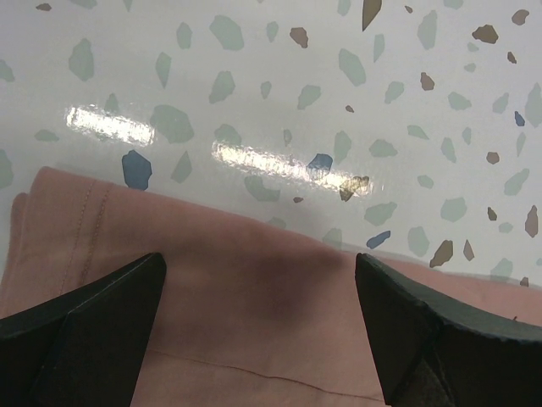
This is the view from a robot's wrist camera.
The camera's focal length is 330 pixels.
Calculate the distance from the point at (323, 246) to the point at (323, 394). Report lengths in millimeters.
84 mm
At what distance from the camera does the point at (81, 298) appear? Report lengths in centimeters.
9.2 cm
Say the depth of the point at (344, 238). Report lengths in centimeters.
17.8 cm
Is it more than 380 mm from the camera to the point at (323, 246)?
no
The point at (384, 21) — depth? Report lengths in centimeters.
17.6 cm
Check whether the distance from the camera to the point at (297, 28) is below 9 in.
yes
